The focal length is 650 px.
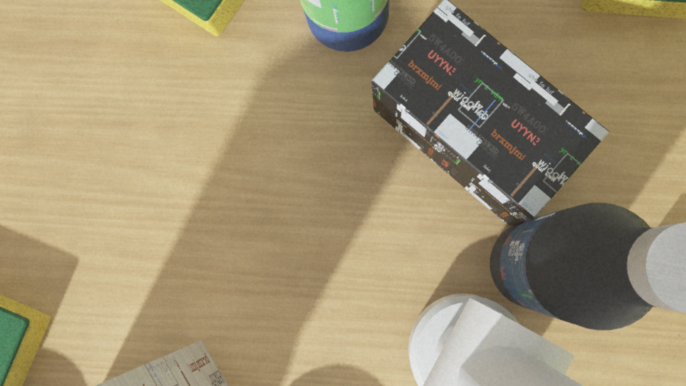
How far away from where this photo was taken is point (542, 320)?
0.44 m

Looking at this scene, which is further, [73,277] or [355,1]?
[73,277]

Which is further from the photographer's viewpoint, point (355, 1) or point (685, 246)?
point (355, 1)

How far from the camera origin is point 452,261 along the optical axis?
44.7 cm

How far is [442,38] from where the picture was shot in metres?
0.38

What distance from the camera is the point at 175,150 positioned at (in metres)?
0.47

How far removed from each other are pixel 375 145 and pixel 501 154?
4.27 inches

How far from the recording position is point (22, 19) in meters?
0.49

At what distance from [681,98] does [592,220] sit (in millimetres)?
217

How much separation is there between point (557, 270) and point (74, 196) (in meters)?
0.34

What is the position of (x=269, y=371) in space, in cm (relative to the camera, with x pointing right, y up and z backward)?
(-5.1, -12.2, -44.8)

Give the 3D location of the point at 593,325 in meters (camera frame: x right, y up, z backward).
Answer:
(0.115, -0.060, -0.298)

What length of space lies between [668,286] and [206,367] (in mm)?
304

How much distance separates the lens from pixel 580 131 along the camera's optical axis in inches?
14.70

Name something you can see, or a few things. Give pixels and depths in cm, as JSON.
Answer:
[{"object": "bottle", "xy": [606, 266], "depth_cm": 25.3}, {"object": "box", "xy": [484, 114], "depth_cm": 37.8}]

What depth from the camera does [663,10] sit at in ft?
1.45

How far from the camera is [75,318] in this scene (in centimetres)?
46.0
